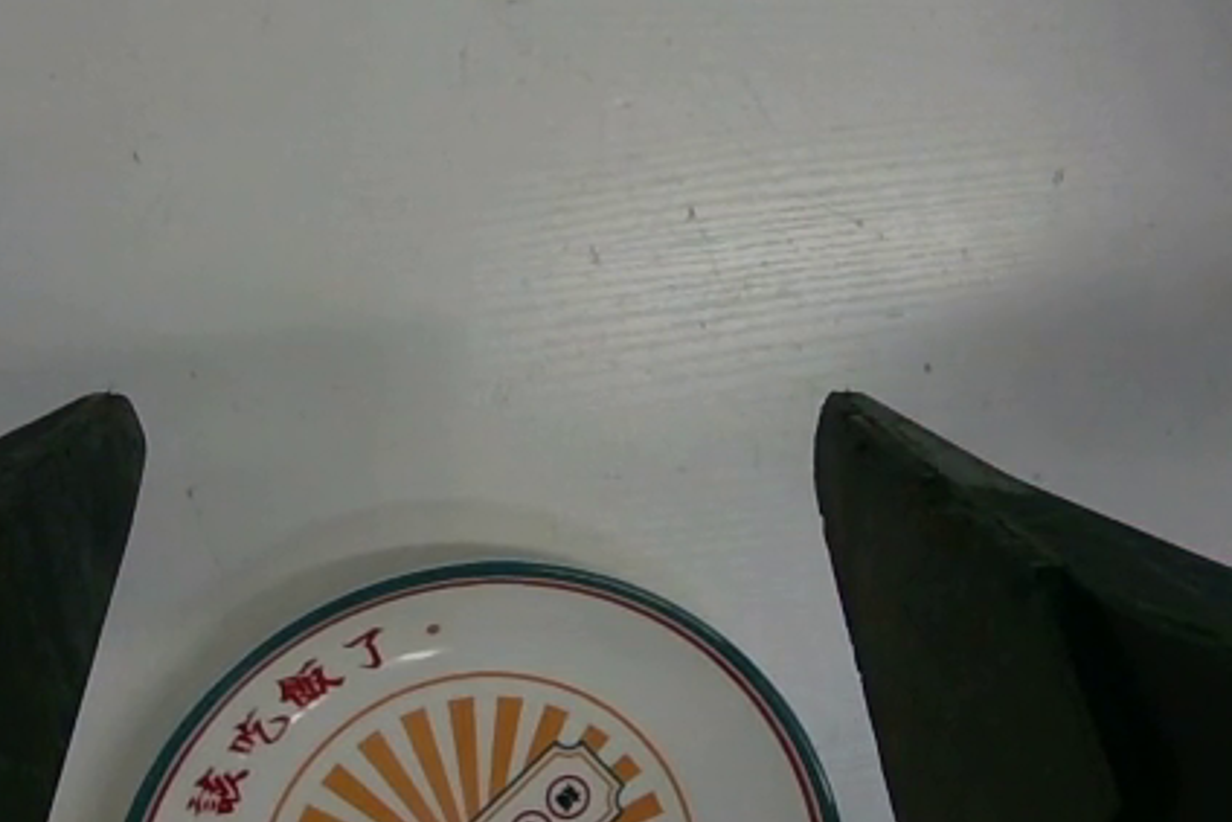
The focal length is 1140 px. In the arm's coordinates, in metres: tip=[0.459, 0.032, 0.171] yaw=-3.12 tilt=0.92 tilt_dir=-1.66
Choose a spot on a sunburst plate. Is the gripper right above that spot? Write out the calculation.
Sunburst plate: pixel (477, 814)
Going straight down, the gripper lands at: (414, 369)
Offset right in the image ≈ 0.016 m
Offset up in the image ≈ -0.122 m
Image right, in the arm's axes = (cos(yaw), sin(yaw)) = (cos(-3.12), sin(-3.12)) = (-1.000, -0.022)
Image up, in the arm's axes = (-sin(yaw), cos(yaw)) = (0.022, -1.000)
Move = offset right × image right + offset up × image up = 0.016 × (-1.000, -0.022) + (-0.122) × (0.022, -1.000) = (-0.019, 0.122) m
New position = tip + move = (0.459, 0.032) + (-0.019, 0.122) = (0.440, 0.154) m
Distance to move = √((-0.019)² + 0.122²) = 0.123 m
Lined up (within 0.02 m)? 0.123 ≥ 0.02, so no
